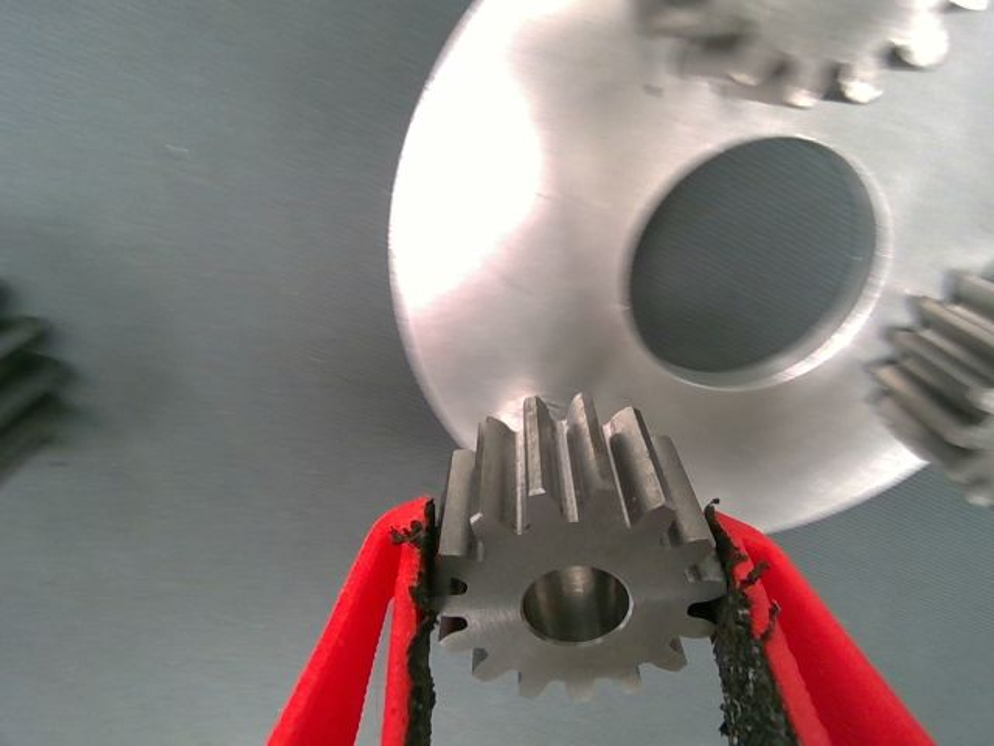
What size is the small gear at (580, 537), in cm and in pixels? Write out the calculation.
Actual size ≈ 4.7 cm
Endpoints: (580, 395), (580, 698)
Size in pixels = 698 - 395 = 303 px
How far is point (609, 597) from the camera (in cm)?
8.9
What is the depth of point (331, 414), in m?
0.138
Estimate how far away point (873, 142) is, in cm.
11.0
